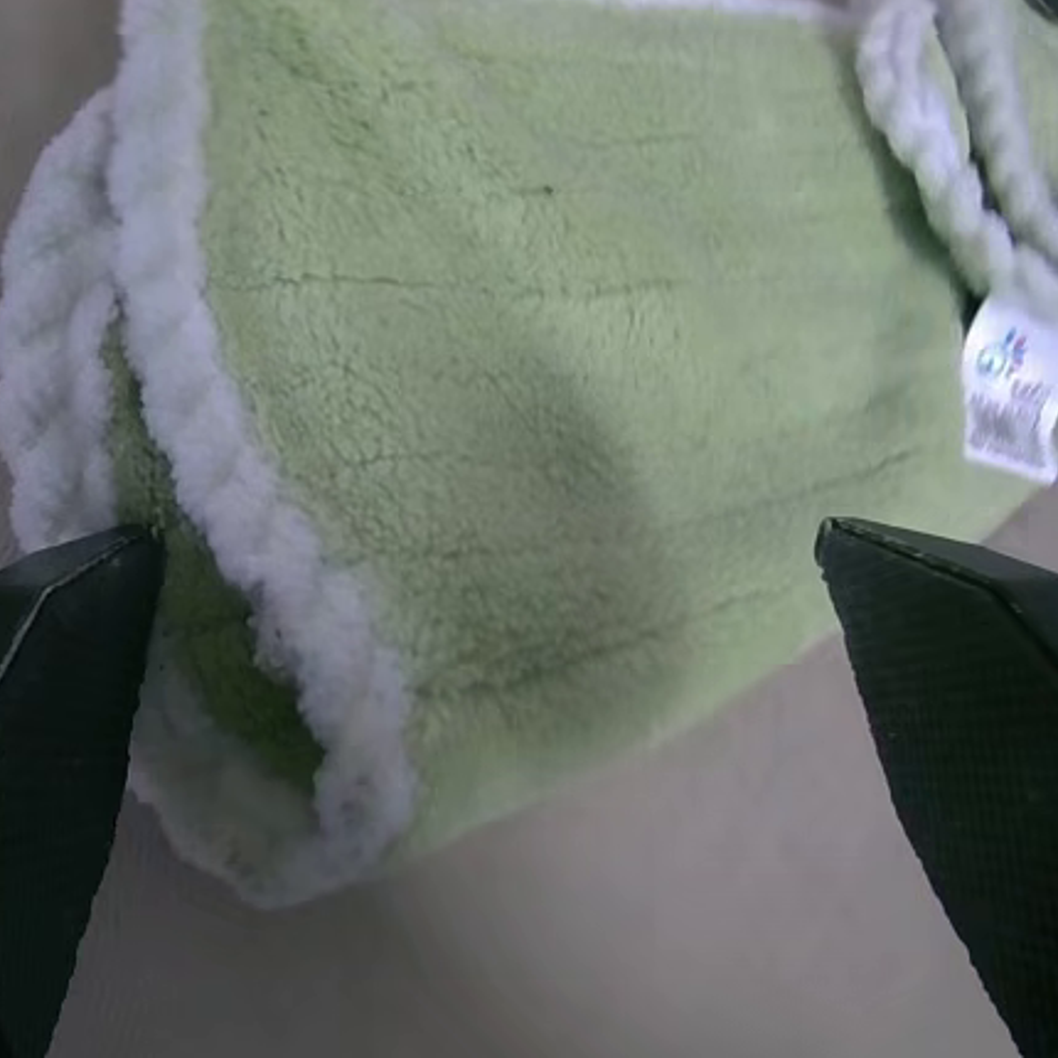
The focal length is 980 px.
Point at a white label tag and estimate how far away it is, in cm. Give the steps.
Position in the image: (1024, 362)
Edges: (991, 465), (1045, 323)
Apparent span = √((1045 - 991)² + (465 - 323)²) = 152 px
True span ≈ 3.1 cm
Depth = focal length × true span / apparent span = 980 × 3.1 / 152 = 20.0 cm
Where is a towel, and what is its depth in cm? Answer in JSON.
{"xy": [488, 289], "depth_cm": 12.1}
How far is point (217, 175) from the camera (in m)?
0.100
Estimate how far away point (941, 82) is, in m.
0.188
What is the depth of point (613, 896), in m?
0.142
